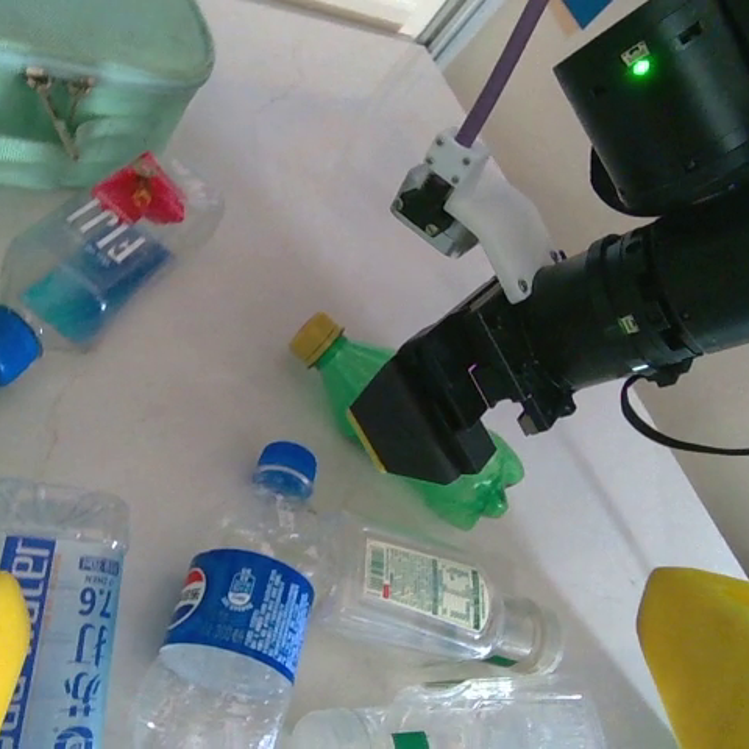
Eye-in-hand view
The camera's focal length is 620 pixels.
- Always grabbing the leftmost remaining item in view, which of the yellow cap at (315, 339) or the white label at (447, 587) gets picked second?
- the white label
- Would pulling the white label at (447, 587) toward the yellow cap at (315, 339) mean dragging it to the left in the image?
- yes
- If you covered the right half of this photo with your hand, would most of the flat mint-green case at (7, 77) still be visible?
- yes
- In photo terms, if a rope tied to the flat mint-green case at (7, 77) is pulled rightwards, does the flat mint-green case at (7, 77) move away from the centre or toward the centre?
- toward the centre
